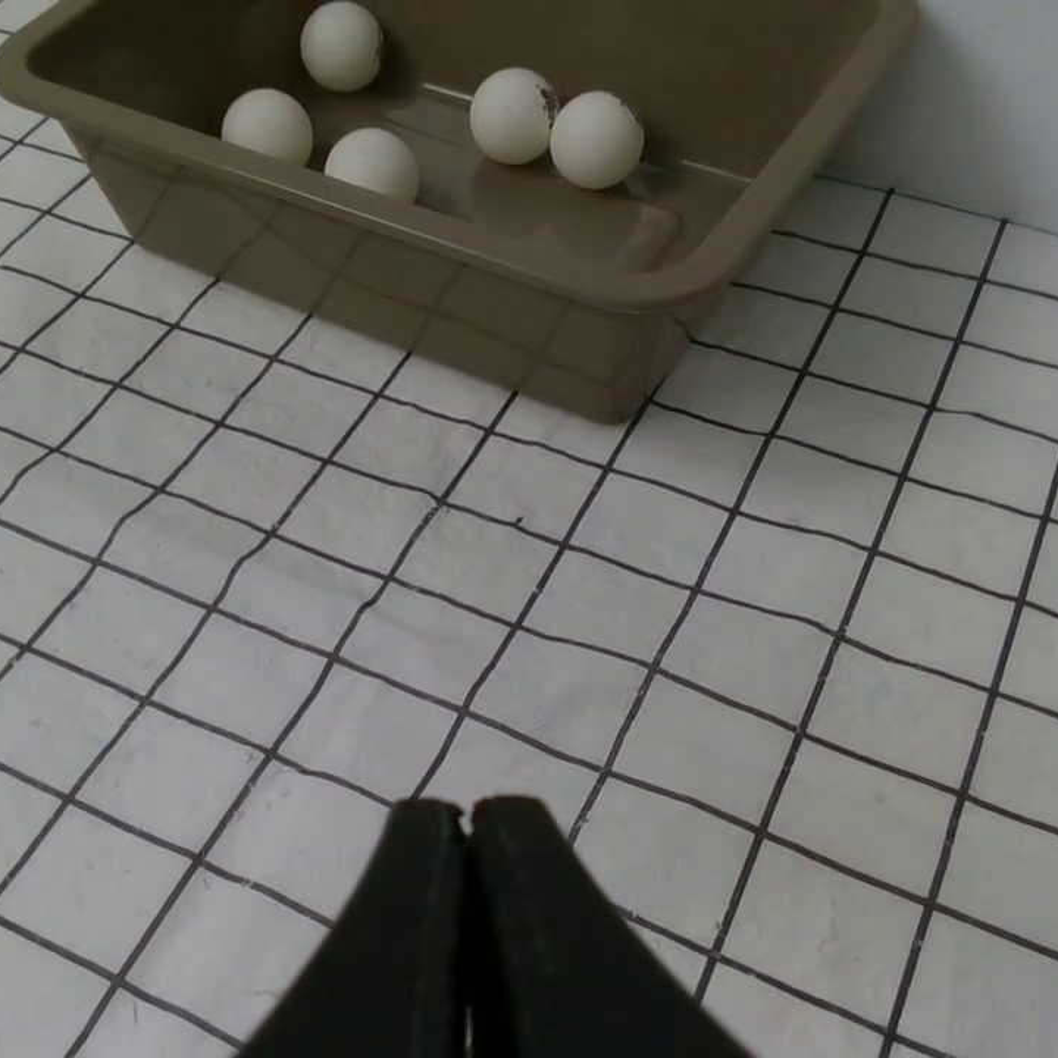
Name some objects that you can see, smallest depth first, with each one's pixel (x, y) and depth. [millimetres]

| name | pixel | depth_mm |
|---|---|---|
| white ball | [373, 159] | 561 |
| white ball | [597, 140] | 582 |
| white ball | [269, 122] | 585 |
| white ball | [512, 113] | 594 |

